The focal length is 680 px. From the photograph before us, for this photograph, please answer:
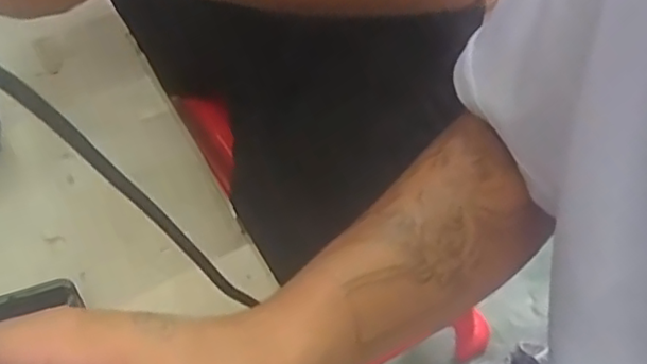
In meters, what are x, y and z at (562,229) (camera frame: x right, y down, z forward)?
(0.120, 0.024, 0.350)

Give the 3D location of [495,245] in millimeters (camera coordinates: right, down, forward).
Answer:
(94, 35, 380)

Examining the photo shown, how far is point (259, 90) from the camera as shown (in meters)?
0.717

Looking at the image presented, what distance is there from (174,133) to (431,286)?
0.302 m

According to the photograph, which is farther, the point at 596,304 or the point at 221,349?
the point at 596,304

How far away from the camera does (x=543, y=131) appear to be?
343 mm

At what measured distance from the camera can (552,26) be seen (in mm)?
340

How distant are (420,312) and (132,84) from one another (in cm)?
36.3

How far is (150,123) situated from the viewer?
563 mm

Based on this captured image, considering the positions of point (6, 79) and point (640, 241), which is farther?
point (640, 241)

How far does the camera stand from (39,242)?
0.489 meters

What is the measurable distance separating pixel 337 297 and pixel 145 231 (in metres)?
0.231

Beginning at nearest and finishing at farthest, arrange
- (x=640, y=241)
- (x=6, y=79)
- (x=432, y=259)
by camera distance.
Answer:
(x=6, y=79) < (x=640, y=241) < (x=432, y=259)

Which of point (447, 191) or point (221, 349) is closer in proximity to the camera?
point (221, 349)

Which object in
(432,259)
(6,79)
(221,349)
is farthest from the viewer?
(432,259)

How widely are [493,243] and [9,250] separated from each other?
34.1 centimetres

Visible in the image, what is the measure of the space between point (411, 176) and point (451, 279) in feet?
0.212

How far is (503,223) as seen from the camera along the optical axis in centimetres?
38.3

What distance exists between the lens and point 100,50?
24.64 inches

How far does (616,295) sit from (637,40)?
0.123 metres

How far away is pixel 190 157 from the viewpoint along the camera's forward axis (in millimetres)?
541

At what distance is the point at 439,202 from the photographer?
36.8 centimetres

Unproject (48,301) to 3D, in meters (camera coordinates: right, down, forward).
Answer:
(-0.167, 0.073, 0.400)
